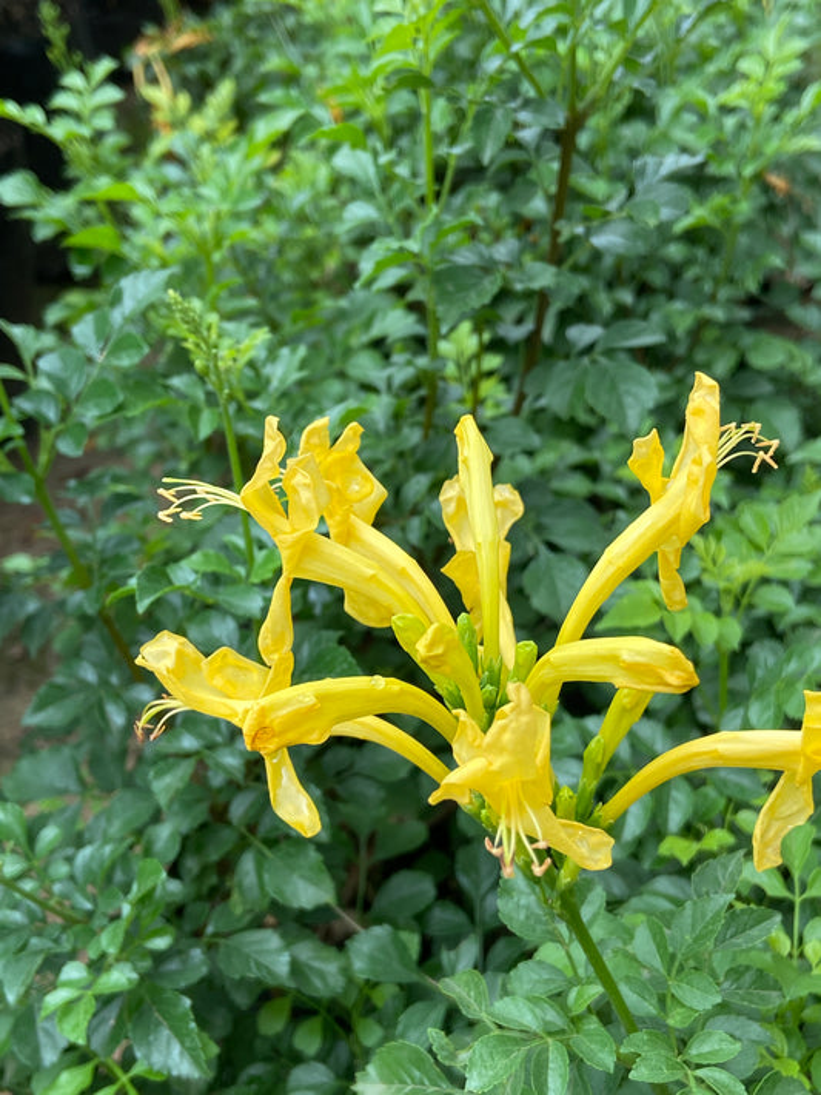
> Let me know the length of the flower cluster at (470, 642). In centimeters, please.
roughly 9.9 cm
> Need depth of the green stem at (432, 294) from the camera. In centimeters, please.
roughly 28.5 cm
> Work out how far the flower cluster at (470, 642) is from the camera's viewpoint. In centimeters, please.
roughly 19.1 cm
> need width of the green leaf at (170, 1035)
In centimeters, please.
roughly 1.9 cm
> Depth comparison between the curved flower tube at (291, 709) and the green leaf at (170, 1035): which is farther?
the green leaf
